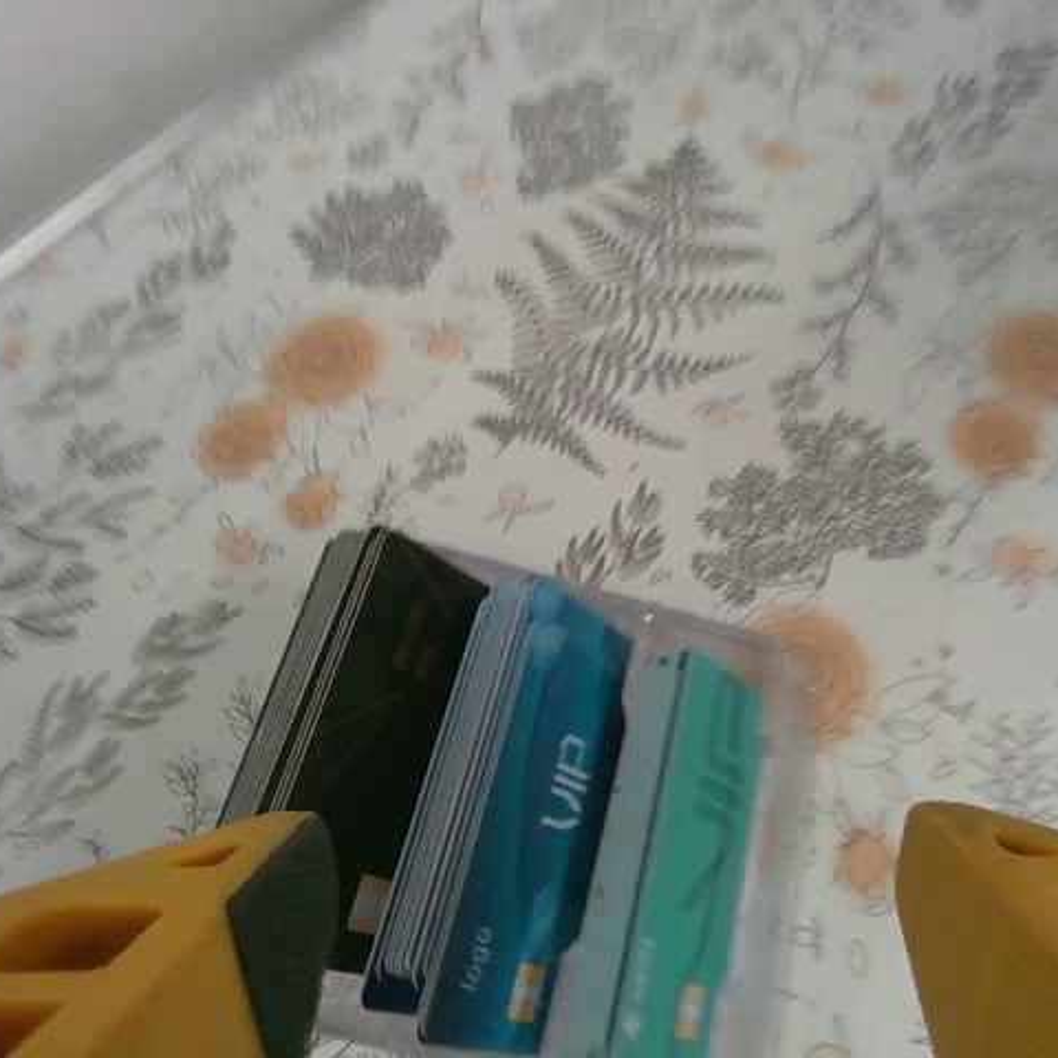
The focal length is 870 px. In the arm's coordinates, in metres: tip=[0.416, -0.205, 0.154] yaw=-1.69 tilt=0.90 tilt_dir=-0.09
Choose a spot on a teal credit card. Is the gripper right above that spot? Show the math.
Teal credit card: at (684, 915)
Where the gripper would land: (631, 903)
Error right in the image ~ 0.011 m
Error up in the image ~ -0.003 m
Image right, in the arm's axes = (cos(yaw), sin(yaw)) = (cos(-1.69), sin(-1.69)) = (-0.119, -0.993)
Image up, in the arm's axes = (-sin(yaw), cos(yaw)) = (0.993, -0.119)
Move = error right * image right + error up * image up = 0.011 * (-0.119, -0.993) + (-0.003) * (0.993, -0.119) = (-0.004, -0.011) m
Goal = tip + move = (0.416, -0.205) + (-0.004, -0.011) = (0.412, -0.216) m
Distance to move = sqrt((-0.004)**2 + (-0.011)**2) = 0.012 m
Lined up (within 0.02 m)? 0.012 < 0.02, so yes
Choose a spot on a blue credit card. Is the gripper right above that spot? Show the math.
Blue credit card: at (519, 913)
Where the gripper would land: (631, 903)
Error right in the image ~ -0.023 m
Error up in the image ~ -0.002 m
Image right, in the arm's axes = (cos(yaw), sin(yaw)) = (cos(-1.69), sin(-1.69)) = (-0.119, -0.993)
Image up, in the arm's axes = (-sin(yaw), cos(yaw)) = (0.993, -0.119)
Move = error right * image right + error up * image up = -0.023 * (-0.119, -0.993) + (-0.002) * (0.993, -0.119) = (0.001, 0.023) m
Goal = tip + move = (0.416, -0.205) + (0.001, 0.023) = (0.417, -0.182) m
Distance to move = sqrt(0.001**2 + 0.023**2) = 0.023 m
Lined up (within 0.02 m)? 0.023 >= 0.02, so no
